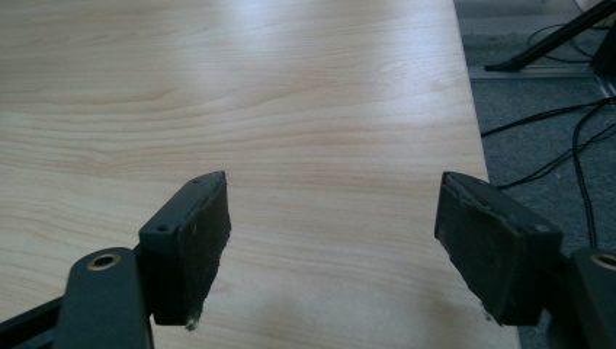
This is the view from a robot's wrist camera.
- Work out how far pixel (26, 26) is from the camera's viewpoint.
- about 15.1 inches
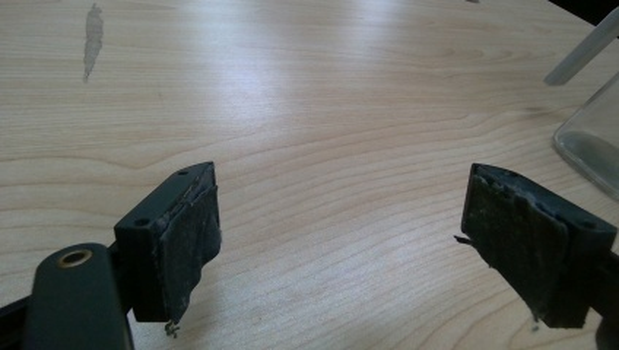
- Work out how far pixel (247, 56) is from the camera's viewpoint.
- about 8.5 inches
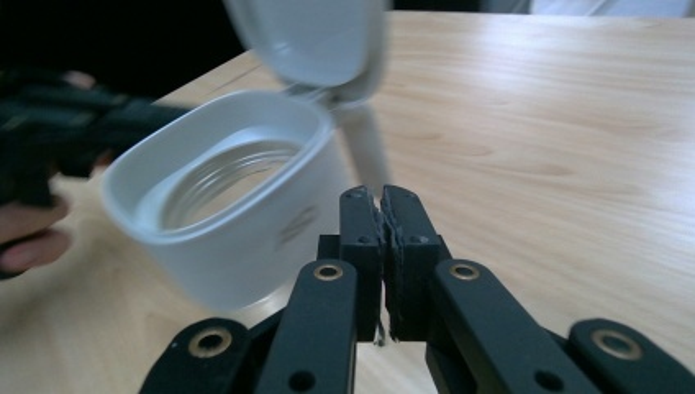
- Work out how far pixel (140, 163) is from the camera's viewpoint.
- about 6.4 inches
